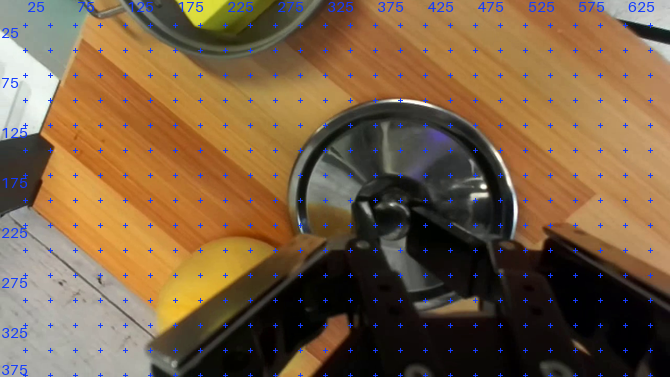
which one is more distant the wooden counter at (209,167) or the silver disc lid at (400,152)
wooden counter
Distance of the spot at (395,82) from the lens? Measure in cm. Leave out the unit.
16.3
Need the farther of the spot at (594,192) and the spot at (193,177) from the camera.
spot at (193,177)
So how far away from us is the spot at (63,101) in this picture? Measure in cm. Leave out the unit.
20.7
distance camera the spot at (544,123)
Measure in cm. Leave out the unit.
15.4
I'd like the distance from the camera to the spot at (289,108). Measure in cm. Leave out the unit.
17.7
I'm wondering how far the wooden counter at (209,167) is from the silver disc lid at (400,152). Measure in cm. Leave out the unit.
9.7
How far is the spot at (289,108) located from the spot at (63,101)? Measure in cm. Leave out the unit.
12.9
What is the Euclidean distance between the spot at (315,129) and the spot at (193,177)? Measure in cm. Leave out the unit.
7.2
